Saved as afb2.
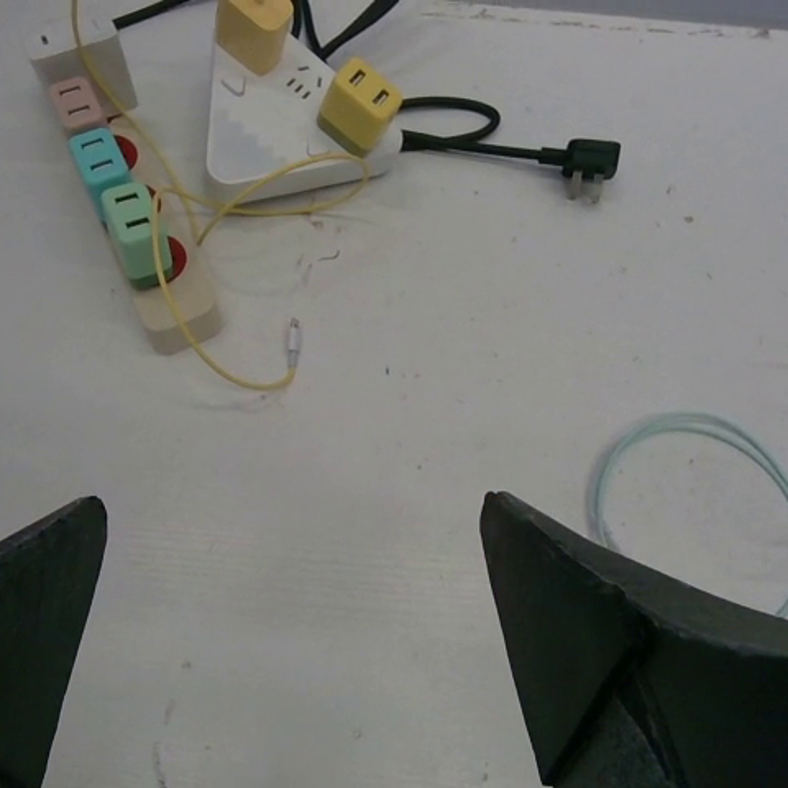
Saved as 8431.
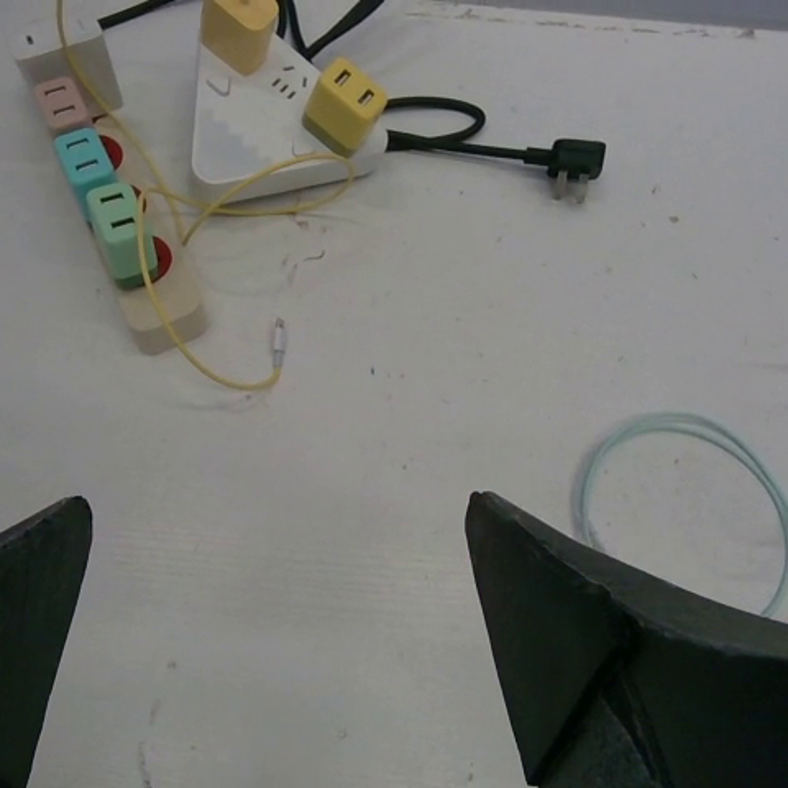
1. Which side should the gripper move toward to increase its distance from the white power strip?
right
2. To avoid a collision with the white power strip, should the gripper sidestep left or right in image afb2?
right
